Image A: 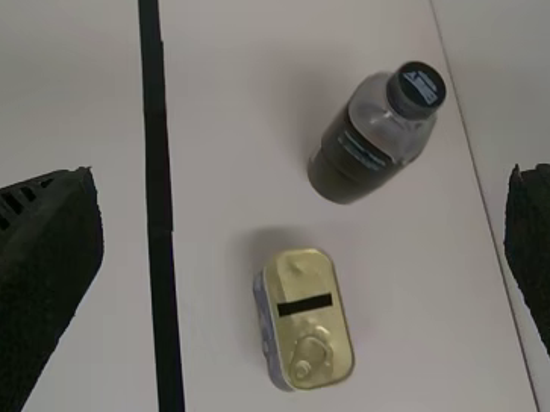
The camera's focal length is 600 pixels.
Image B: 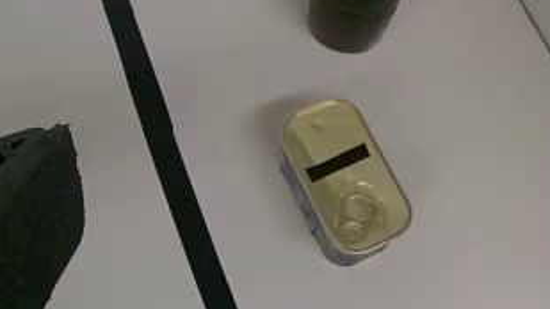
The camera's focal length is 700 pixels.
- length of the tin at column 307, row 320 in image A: 10.0cm
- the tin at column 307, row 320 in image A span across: 6.2cm
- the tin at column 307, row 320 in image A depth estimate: 43.7cm
